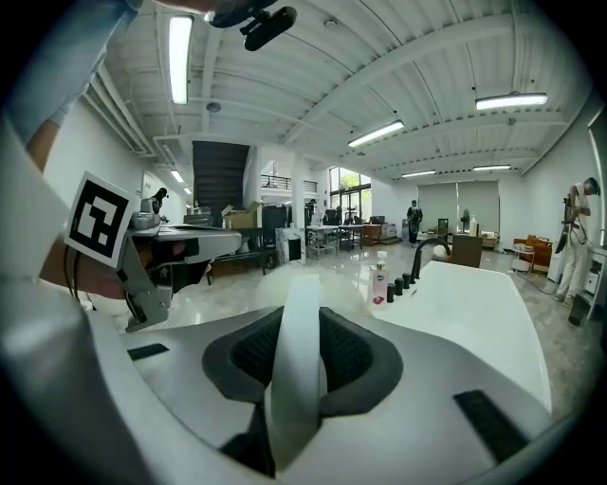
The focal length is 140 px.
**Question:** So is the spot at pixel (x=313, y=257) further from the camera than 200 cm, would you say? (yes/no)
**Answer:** Yes.

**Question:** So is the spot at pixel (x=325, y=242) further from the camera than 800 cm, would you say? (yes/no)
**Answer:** No.

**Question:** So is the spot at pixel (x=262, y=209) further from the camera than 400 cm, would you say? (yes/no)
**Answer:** No.

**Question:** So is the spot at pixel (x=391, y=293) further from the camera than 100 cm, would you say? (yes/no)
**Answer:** No.

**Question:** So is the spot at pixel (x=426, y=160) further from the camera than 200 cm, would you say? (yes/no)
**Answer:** Yes.

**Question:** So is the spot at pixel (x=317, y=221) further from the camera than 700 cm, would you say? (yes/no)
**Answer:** No.

